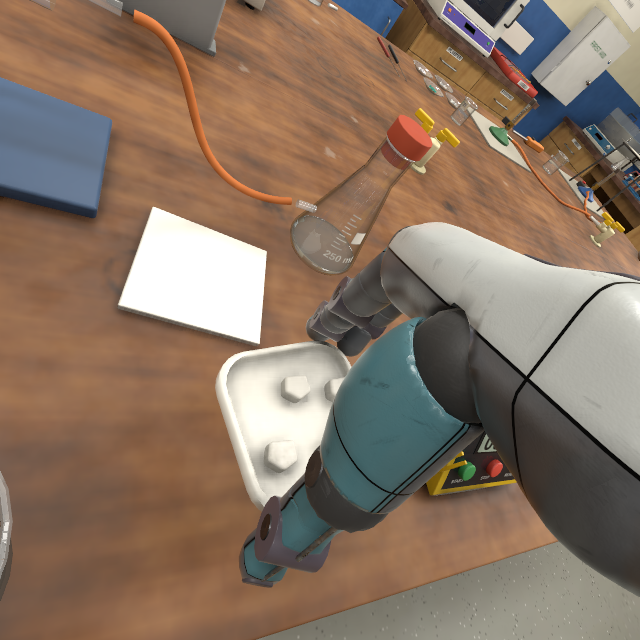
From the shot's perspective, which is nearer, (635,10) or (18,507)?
(18,507)

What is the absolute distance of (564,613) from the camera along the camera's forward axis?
156.3 centimetres

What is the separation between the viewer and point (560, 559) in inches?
67.49

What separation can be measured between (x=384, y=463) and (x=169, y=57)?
566mm

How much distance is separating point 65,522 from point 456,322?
0.23 meters

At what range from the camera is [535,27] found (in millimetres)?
2514

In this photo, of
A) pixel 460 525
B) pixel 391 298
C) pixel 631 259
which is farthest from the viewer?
pixel 631 259

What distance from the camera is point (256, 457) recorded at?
0.642ft

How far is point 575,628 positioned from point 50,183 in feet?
7.33

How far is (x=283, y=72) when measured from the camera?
0.64 m

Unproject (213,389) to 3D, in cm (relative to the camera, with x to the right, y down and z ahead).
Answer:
(-7.9, 5.2, 28.4)

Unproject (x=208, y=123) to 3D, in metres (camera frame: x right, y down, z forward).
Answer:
(-0.132, -0.232, 0.451)

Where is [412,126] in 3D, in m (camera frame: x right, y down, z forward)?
(0.080, -0.167, 0.329)

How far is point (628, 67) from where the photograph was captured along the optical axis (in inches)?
112.94

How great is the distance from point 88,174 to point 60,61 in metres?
0.17

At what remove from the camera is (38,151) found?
11.56 inches

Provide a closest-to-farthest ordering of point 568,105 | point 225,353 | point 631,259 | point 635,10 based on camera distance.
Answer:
1. point 225,353
2. point 631,259
3. point 635,10
4. point 568,105

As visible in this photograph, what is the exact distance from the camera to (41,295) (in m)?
0.25

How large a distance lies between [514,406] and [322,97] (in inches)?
28.44

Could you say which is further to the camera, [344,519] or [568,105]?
[568,105]

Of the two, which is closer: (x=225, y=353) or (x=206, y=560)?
(x=206, y=560)

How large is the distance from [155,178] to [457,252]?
0.34m

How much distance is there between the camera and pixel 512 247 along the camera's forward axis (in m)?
0.79
